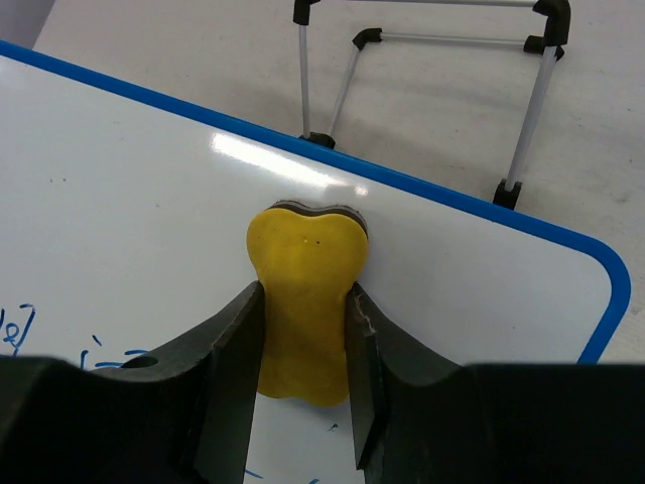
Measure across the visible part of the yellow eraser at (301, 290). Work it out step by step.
Physical size ~ 6.8 cm
Edges: (290, 397), (311, 208)
Apparent size = sqrt((311 - 290)**2 + (397 - 208)**2) = 190 px
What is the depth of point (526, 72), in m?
0.277
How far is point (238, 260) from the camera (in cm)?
15.4
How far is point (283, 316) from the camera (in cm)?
13.5
